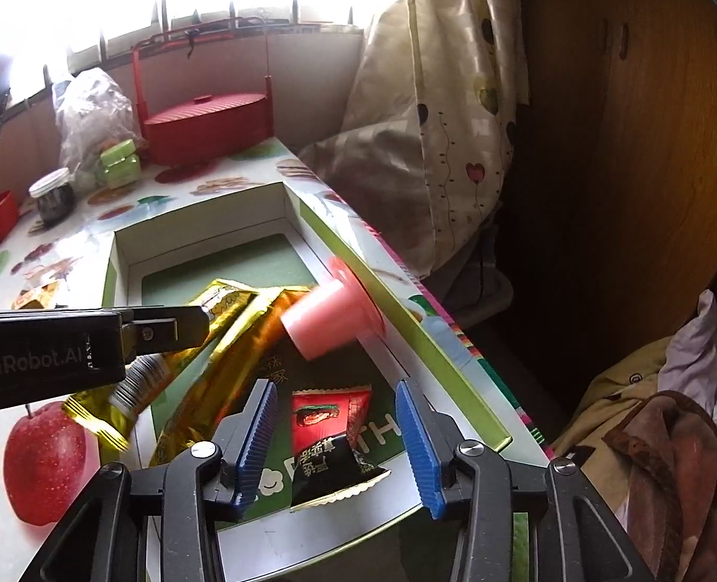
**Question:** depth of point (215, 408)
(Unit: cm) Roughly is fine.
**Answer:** 13 centimetres.

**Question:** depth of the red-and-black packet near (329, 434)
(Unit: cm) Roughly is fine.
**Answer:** 11 centimetres.

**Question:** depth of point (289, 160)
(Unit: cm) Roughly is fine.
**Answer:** 39 centimetres.

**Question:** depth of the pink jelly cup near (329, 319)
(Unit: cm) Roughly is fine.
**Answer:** 15 centimetres.

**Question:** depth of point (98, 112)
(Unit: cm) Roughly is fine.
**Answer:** 33 centimetres.

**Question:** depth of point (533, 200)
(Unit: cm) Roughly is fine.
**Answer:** 73 centimetres.

